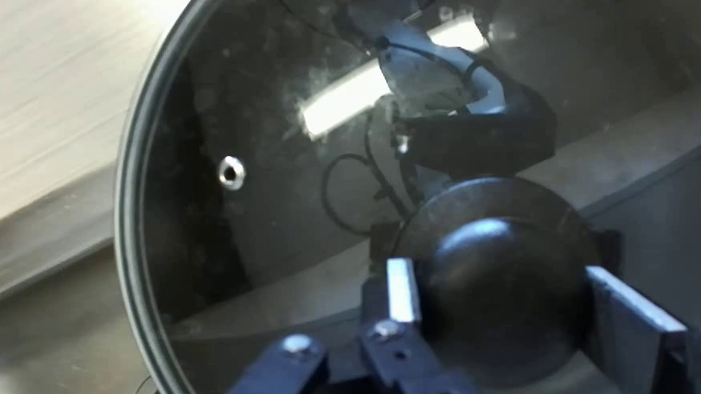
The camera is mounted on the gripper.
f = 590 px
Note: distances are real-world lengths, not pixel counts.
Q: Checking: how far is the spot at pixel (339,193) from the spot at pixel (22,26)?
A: 216 millimeters
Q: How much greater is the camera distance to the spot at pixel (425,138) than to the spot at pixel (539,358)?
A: 53 millimeters
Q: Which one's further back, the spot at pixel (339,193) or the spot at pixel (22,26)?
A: the spot at pixel (22,26)
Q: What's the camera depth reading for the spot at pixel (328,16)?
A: 194 millimeters
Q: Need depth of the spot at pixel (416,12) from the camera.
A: 191 millimeters
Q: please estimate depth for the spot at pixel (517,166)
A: 192 millimeters
